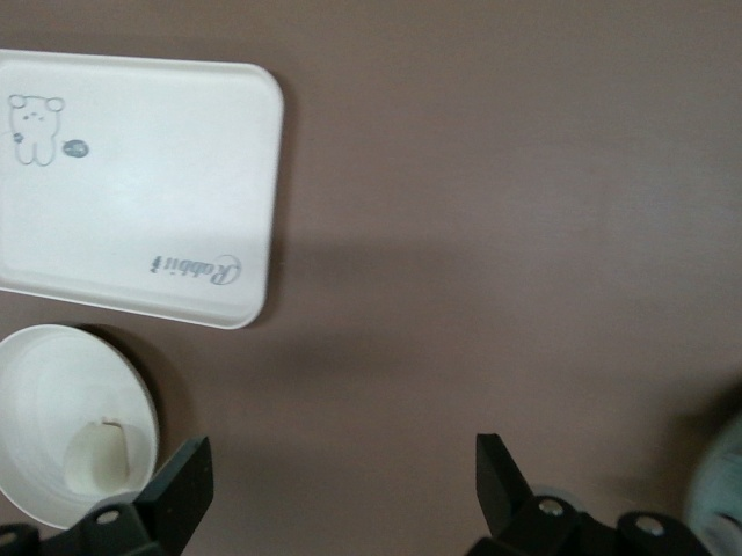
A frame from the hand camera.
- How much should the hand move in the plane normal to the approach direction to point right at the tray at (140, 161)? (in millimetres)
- The alignment correction needed for the tray at (140, 161) in the end effector's frame is 193 mm to the left and 137 mm up.
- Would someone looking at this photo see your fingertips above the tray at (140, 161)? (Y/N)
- N.
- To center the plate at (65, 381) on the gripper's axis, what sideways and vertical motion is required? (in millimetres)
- It's 286 mm to the left and 70 mm down.
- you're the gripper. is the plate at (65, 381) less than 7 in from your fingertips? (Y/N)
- N
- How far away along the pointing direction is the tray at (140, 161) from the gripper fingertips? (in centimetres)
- Looks like 25.0 cm.
